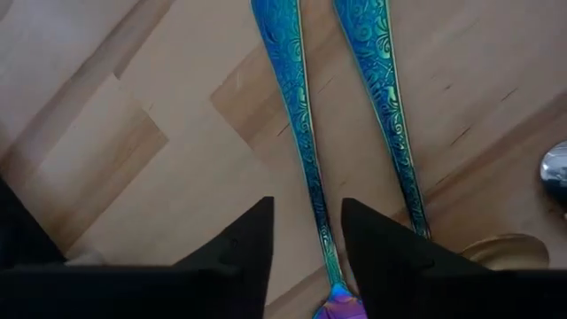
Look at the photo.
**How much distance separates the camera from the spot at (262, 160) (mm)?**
About 128 millimetres.

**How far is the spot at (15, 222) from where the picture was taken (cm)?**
About 15.2 centimetres.

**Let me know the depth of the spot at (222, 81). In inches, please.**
About 5.0 inches.

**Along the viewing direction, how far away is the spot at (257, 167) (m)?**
About 0.128 metres.

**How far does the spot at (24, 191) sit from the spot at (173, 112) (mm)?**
About 102 millimetres.

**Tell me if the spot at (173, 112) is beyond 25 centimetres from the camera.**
No.

